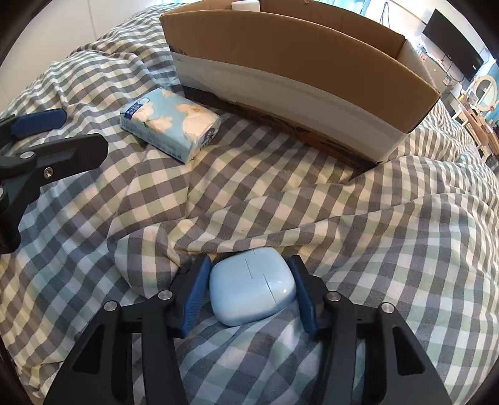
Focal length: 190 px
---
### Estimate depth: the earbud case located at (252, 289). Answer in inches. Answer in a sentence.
The depth is 3.5 inches.

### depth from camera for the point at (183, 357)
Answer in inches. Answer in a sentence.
The point at (183, 357) sits about 2.6 inches away.

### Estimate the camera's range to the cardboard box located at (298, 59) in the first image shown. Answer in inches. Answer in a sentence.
It's about 3.5 inches away.

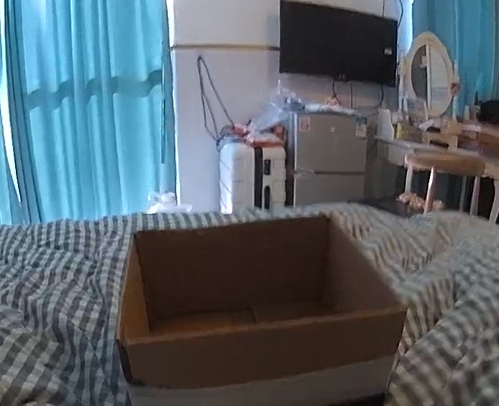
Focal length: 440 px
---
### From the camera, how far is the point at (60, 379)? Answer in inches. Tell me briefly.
About 13.5 inches from the camera.

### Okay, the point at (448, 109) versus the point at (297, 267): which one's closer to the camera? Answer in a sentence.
The closer one is the point at (297, 267).

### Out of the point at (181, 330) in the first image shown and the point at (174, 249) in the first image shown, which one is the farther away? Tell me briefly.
The point at (174, 249) in the first image shown.

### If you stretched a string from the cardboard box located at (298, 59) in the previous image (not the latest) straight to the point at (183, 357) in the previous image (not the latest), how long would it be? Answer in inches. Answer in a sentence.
The distance is about 6.9 inches.

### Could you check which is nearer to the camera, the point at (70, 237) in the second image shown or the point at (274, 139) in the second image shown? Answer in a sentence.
The nearer one is the point at (70, 237) in the second image shown.

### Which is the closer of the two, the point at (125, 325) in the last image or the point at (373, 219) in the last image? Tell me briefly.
The point at (125, 325) in the last image, I think.

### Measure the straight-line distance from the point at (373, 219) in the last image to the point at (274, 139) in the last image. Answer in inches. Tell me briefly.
Around 54.4 inches, point to point.

